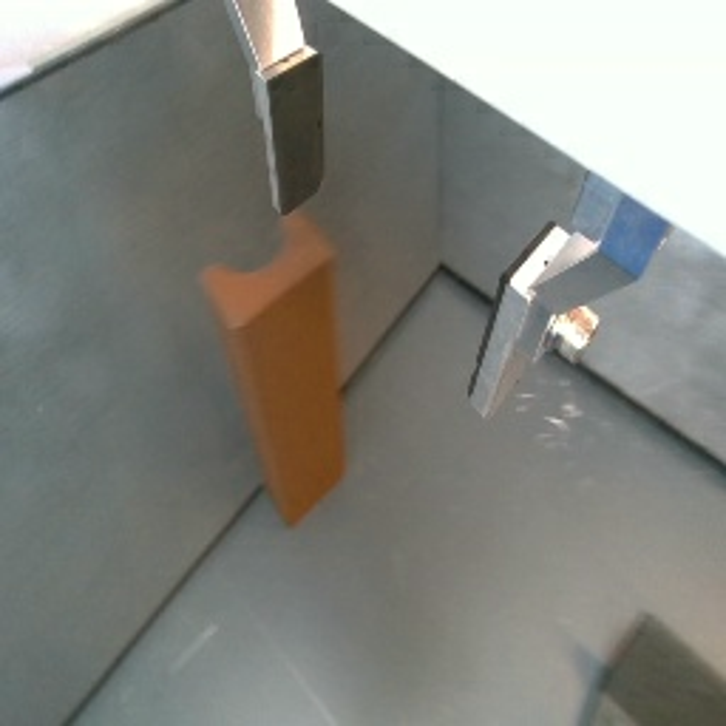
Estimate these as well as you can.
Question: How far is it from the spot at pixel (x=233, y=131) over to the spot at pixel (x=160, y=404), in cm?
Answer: roughly 13.6 cm

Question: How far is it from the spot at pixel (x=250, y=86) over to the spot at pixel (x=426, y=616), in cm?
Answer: roughly 27.2 cm

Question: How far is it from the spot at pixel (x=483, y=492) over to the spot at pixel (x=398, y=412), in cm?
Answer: roughly 7.2 cm

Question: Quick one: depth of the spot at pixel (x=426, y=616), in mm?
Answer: I'd say 261 mm.

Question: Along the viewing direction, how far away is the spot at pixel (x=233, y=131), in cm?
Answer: 28.2 cm.

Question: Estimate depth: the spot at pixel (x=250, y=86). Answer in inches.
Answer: About 11.3 in from the camera.

